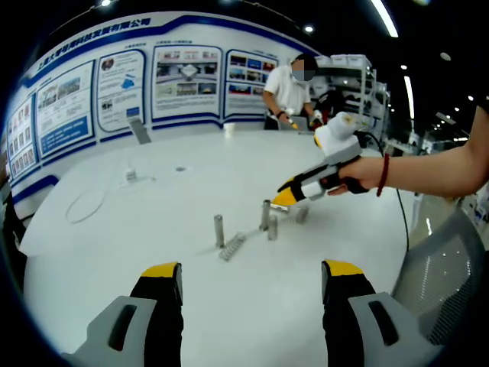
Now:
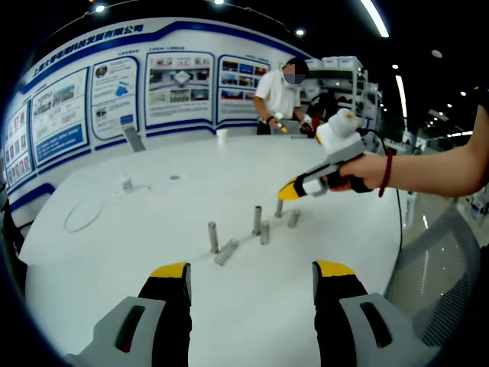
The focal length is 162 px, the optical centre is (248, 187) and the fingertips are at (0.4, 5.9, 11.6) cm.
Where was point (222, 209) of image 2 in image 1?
[229, 203]
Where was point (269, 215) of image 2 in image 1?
[276, 211]
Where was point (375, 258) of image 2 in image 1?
[382, 258]
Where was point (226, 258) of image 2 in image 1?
[232, 254]
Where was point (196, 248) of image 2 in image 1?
[200, 242]
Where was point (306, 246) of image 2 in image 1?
[313, 243]
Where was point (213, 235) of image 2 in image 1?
[219, 229]
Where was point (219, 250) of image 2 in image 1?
[225, 244]
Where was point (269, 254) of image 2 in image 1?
[275, 251]
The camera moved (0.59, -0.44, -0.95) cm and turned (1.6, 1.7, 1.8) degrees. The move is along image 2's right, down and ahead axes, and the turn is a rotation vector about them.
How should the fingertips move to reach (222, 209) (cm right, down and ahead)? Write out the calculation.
In image 1: (229, 203)
Lens distortion: small
Without the rotation = (229, 203) rotated by (-1.6, -1.7, -1.8) degrees = (225, 208)
Parallax in x = 225 - 222 = 3 px, too small to triangulate
Estimated depth ~ 35.7 cm
Right of the camera ~ -5.8 cm
Down from the camera ~ 5.0 cm
Offset = (right, down, depth) - fingertips = (-5.8, 5.0, 35.7) - (0.4, 5.9, 11.6) = (-6.2, -0.9, 24.1) cm
Between the fingers? no
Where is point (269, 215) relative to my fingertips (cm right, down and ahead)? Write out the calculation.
In image 1: (276, 211)
Lens distortion: small
Without the rotation = (276, 211) rotated by (-1.6, -1.7, -1.8) degrees = (272, 215)
Parallax in x = 272 - 269 = 3 px, too small to triangulate
Estimated depth ~ 34.3 cm
Right of the camera ~ 4.4 cm
Down from the camera ~ 6.1 cm
Offset = (right, down, depth) - fingertips = (4.4, 6.1, 34.3) - (0.4, 5.9, 11.6) = (4.0, 0.2, 22.7) cm
Between the fingers? no
